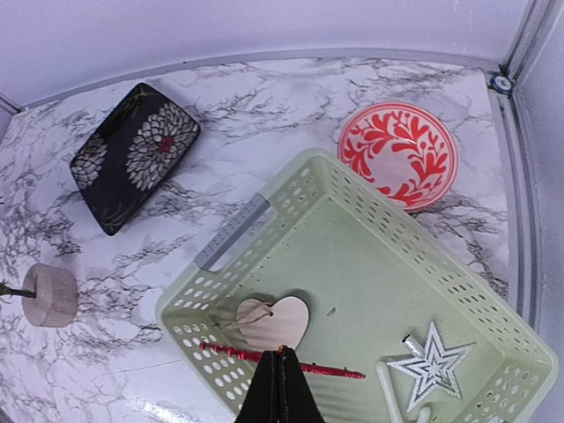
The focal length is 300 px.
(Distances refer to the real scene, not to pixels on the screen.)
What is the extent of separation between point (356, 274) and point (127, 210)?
11.65 inches

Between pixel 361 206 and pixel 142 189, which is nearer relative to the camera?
pixel 361 206

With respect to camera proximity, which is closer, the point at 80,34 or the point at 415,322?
the point at 415,322

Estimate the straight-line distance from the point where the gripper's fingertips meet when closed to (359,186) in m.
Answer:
0.174

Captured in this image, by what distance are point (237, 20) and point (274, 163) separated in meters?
0.231

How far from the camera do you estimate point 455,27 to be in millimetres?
313

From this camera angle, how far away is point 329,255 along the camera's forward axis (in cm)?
30.3

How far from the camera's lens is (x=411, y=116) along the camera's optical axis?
0.910 feet

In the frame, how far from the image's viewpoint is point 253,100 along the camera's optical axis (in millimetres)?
393

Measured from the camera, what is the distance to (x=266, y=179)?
1.149 feet

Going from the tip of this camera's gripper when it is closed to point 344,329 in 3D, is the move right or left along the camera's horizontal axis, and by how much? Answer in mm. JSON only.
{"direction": "right", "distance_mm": 66}

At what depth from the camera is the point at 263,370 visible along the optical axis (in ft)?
0.256

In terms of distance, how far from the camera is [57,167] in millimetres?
472

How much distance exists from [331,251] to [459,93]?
0.864 feet

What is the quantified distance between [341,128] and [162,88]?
30.3 cm

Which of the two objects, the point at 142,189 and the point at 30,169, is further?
the point at 30,169

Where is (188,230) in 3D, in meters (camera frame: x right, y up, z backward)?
(-0.104, -0.025, -0.355)

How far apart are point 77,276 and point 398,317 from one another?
1.406 ft

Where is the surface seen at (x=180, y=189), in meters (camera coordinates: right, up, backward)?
(-0.121, 0.026, -0.377)

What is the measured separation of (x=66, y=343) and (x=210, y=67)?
18.97 inches

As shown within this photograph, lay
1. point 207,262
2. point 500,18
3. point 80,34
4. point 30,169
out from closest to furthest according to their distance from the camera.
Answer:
point 207,262, point 500,18, point 80,34, point 30,169

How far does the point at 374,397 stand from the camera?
0.245 metres

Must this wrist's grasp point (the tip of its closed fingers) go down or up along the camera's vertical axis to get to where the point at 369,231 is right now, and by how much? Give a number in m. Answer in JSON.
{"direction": "up", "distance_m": 0.029}

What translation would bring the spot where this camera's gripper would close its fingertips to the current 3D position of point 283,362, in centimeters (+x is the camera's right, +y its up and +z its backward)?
(0.1, 0.7, 1.2)

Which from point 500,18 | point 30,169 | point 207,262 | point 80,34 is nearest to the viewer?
point 207,262

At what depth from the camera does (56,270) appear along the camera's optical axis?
358mm

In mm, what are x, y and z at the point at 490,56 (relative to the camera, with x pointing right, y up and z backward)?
(321, 227, -334)
